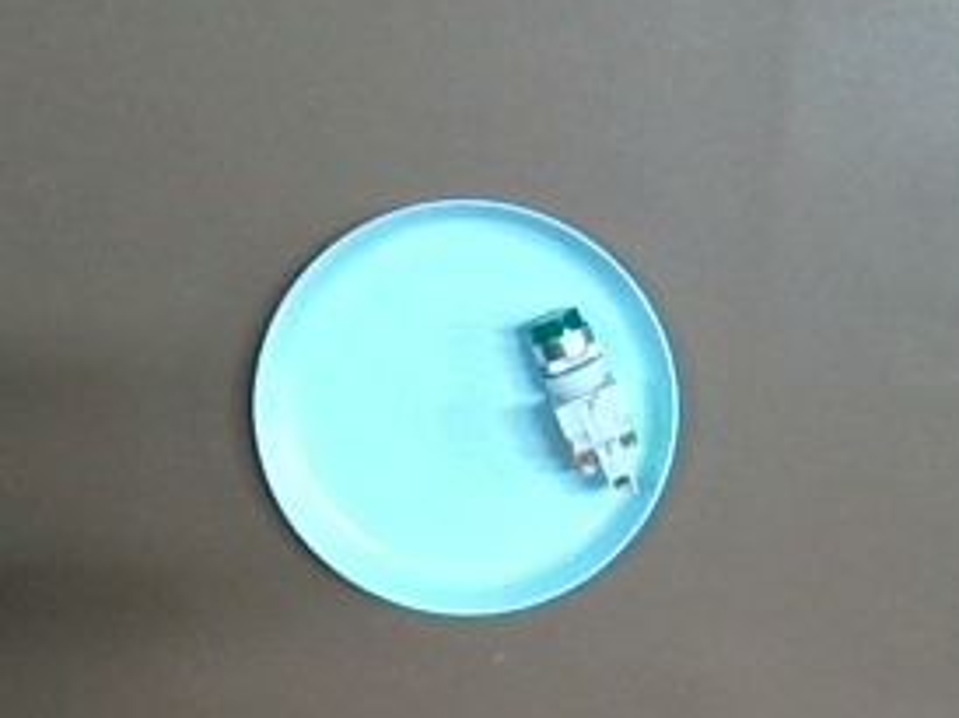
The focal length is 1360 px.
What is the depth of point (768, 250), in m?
0.591
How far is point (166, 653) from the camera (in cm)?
63.3
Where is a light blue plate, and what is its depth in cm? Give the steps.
Pixel: (421, 474)
Endpoints: (318, 259), (615, 556)
Apparent span = sqrt((615 - 318)**2 + (556 - 259)**2) = 420 px
True span ~ 18.5 cm
Distance from the camera = focal length * true span / apparent span = 1360 * 18.5 / 420 = 59.9 cm
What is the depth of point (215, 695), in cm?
63.8
